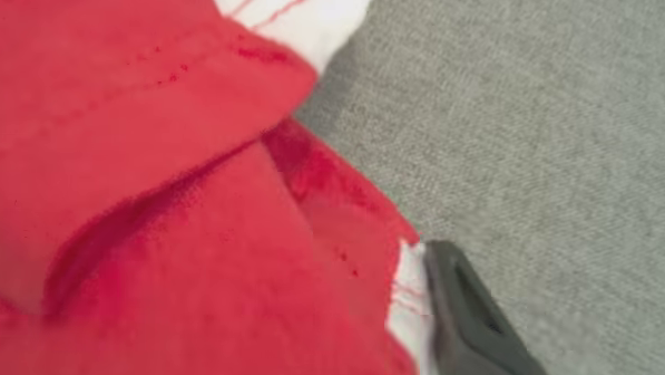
camera depth of the point at (520, 269): 11 centimeters
viewer distance to the point at (587, 292): 11 centimeters
depth to the point at (326, 99): 12 centimeters
the point at (602, 231) distance from viewpoint: 12 centimeters
the point at (612, 306) depth: 11 centimeters
the point at (566, 79) z-depth: 14 centimeters
the point at (587, 292) to the point at (326, 99) straight line: 7 centimeters
